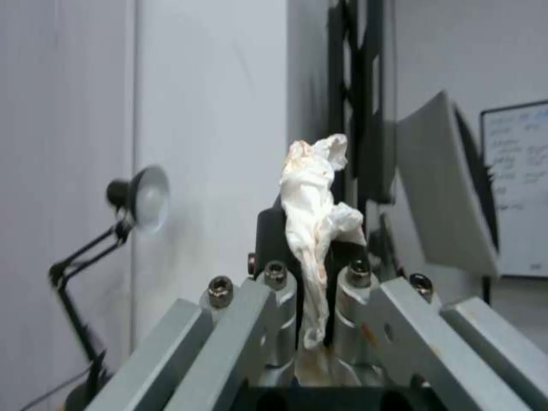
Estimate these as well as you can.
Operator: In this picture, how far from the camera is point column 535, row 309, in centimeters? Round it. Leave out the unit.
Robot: 207
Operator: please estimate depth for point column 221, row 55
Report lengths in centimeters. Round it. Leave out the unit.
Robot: 78
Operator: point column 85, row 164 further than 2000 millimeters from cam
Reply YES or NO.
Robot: NO
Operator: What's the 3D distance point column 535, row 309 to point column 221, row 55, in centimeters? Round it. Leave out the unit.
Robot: 262
